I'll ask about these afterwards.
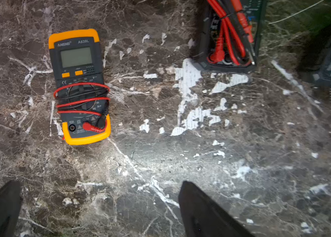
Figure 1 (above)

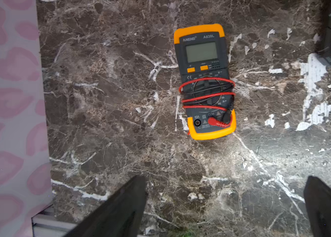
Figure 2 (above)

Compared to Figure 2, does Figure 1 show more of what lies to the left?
No
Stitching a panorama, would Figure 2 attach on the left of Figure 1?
Yes
